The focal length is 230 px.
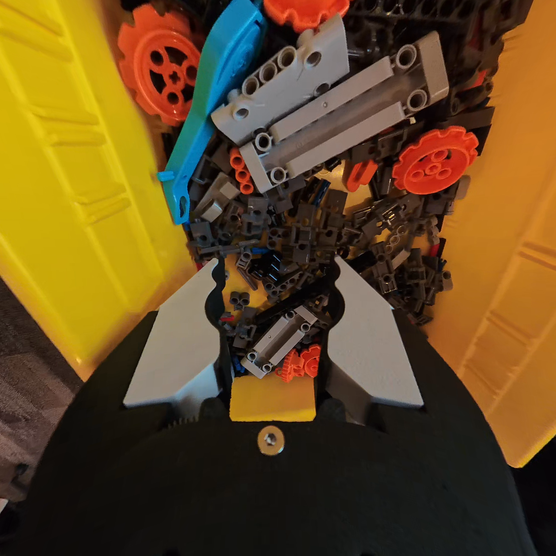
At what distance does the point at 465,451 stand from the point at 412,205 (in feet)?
0.451

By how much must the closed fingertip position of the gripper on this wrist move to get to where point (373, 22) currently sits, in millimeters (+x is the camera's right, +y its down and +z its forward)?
(40, -91, -57)

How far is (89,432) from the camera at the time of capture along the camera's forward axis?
55 millimetres

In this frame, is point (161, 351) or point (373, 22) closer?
point (161, 351)

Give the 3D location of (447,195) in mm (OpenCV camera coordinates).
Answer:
(106, -52, 146)

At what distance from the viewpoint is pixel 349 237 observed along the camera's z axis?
16.3 centimetres

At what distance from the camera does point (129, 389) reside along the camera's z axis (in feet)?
0.210

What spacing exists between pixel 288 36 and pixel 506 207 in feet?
0.462

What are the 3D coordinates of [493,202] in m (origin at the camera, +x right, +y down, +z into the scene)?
(0.126, -0.044, 0.136)

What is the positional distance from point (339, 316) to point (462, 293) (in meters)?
0.131

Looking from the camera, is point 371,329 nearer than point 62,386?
Yes

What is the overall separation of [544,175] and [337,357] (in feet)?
0.451

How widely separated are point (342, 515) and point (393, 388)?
1.30 inches

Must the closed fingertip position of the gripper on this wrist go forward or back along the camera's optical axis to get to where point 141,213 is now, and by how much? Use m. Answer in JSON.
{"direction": "back", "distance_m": 0.046}

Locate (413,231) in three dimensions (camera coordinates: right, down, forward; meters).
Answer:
(0.093, -0.032, 0.161)

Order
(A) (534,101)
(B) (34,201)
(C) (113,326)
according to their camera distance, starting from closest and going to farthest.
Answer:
(B) (34,201), (C) (113,326), (A) (534,101)

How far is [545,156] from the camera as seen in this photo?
0.110m

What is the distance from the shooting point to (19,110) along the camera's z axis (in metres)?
0.060

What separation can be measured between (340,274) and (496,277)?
107mm

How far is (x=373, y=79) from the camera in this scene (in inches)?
3.74

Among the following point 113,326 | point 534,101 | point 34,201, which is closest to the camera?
point 34,201

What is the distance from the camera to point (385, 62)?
92 mm

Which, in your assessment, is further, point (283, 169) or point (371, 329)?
point (283, 169)

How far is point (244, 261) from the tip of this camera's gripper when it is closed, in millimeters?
27

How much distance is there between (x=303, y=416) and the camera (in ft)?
0.638

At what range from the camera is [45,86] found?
0.220ft

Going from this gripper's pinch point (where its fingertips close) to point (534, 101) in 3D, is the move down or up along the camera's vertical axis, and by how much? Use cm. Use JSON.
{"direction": "up", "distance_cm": 7.0}
